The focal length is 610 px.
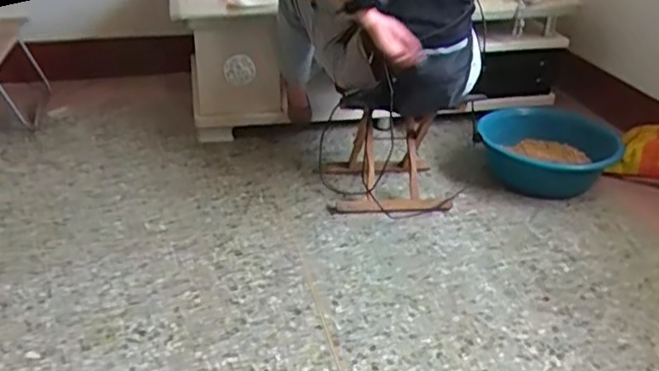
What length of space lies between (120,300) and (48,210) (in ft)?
1.399

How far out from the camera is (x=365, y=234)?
153.9 cm

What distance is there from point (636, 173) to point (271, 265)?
3.711 feet

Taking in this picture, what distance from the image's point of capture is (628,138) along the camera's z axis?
6.226 feet

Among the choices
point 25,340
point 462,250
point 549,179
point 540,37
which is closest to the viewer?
point 25,340

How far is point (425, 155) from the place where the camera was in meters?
1.909

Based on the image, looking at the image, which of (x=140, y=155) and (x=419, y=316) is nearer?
(x=419, y=316)

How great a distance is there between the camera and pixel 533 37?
2.049m

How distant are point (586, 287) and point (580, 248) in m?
0.155

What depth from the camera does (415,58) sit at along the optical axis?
133.7 cm

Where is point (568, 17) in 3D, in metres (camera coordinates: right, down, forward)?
(0.817, -0.575, 2.098)

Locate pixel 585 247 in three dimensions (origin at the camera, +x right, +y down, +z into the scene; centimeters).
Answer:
(63.7, 15.4, 152.7)

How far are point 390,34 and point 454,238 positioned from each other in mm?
548

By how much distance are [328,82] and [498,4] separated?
654 millimetres

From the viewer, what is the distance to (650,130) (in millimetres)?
1920

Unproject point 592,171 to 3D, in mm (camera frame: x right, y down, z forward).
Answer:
(723, -39, 1689)

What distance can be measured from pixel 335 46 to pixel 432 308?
2.229 ft

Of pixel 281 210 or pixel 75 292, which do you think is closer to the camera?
pixel 75 292

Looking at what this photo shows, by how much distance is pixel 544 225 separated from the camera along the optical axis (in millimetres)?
1627

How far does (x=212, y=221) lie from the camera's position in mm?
1612

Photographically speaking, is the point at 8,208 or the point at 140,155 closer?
the point at 8,208

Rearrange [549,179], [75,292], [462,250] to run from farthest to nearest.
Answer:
[549,179] > [462,250] > [75,292]

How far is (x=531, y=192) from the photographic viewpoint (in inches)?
68.93
